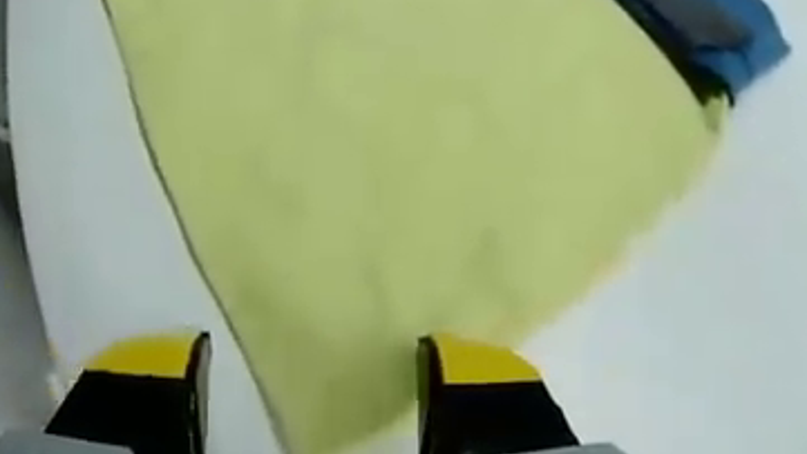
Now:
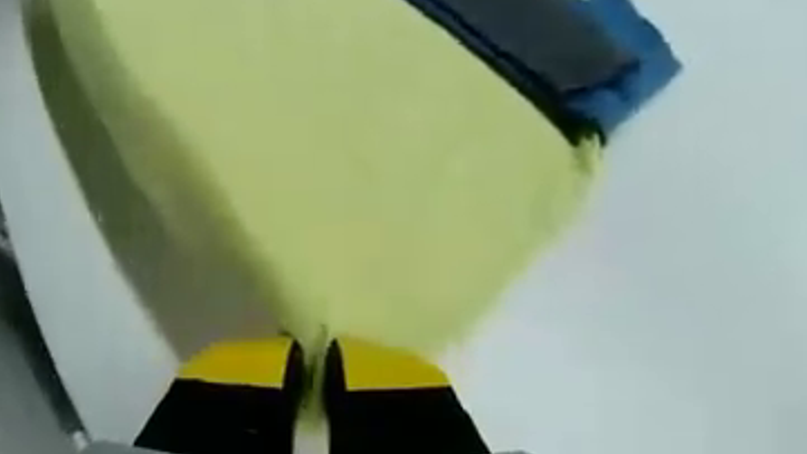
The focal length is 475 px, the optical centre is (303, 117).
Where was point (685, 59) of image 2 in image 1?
[792, 43]
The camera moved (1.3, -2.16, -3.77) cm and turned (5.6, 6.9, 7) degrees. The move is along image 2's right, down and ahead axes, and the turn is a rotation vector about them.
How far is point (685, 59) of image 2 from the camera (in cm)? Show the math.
In image 1: (792, 43)
Lens distortion: too large to triangulate
Estimated depth ≈ 28.7 cm
